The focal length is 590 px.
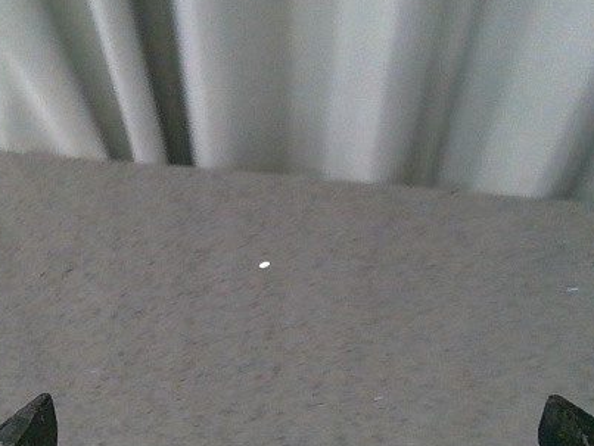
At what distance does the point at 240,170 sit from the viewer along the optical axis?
1.782 feet

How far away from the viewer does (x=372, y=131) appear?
47.9 cm

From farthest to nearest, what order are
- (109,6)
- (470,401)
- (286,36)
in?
(286,36), (109,6), (470,401)

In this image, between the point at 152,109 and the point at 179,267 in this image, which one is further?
the point at 152,109

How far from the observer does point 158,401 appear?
35.7cm

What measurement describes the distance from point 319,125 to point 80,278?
23.8 centimetres

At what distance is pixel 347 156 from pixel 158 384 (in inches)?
10.06

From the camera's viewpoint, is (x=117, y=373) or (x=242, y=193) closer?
(x=117, y=373)

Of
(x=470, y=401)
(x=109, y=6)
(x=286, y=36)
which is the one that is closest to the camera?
(x=470, y=401)

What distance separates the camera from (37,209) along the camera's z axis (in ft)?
1.576

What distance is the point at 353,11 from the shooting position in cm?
43.4

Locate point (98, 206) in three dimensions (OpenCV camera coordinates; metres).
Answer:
(-0.168, -0.014, 0.484)

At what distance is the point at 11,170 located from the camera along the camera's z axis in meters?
0.515

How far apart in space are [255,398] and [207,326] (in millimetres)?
66

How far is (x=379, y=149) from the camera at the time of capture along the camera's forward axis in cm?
49.0

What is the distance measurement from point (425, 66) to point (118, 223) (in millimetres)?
266

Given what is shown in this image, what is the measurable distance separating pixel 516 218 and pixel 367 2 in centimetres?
20.9

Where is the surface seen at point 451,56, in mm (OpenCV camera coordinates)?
(115, -124, 466)

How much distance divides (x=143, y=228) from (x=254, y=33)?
6.85 inches

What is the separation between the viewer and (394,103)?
0.465m

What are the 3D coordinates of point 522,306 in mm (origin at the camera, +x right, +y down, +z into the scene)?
(158, 60, 425)

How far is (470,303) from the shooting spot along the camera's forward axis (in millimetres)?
426

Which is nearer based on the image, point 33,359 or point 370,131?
point 33,359
